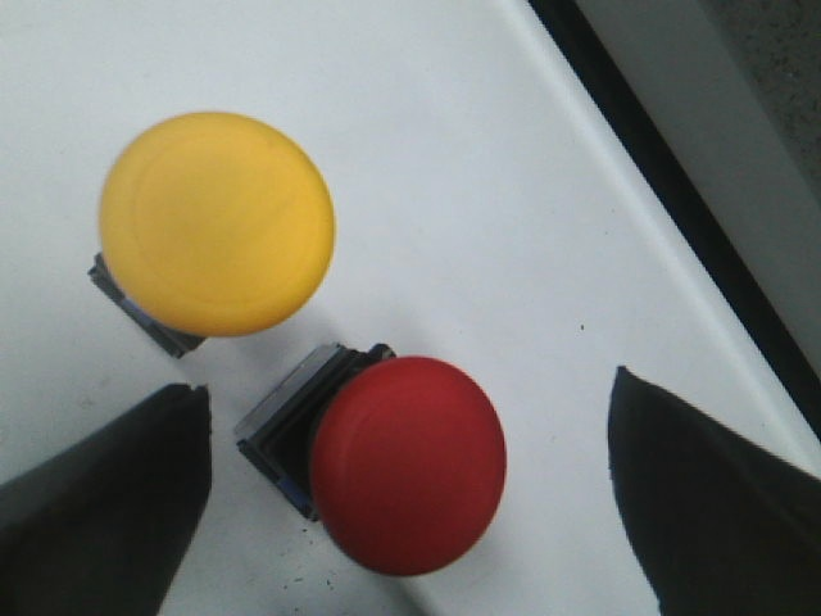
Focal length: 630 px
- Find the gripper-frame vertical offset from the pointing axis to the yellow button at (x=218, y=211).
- Go 1.8 inches up.
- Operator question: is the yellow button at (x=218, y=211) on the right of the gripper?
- no
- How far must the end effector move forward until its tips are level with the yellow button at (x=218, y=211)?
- Estimated 0.2 inches.
